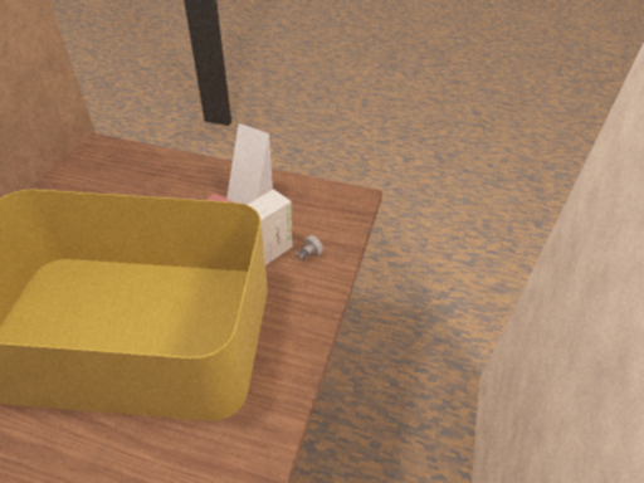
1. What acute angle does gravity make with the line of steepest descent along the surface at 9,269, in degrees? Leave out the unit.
0
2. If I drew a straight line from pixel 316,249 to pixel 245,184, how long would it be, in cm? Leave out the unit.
20
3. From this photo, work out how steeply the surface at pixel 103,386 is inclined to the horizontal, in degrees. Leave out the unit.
90
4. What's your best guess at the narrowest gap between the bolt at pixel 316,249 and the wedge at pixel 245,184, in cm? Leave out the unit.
13
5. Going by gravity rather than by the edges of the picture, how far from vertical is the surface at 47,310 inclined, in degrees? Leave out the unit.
90
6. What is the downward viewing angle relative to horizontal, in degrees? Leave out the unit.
45
